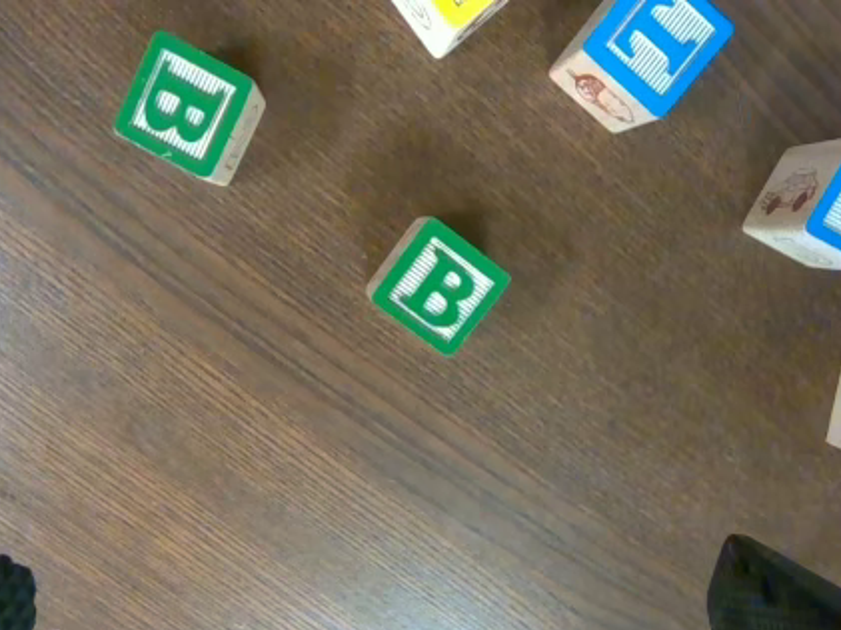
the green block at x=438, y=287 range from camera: 188 millimetres
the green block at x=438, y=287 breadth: 32 millimetres
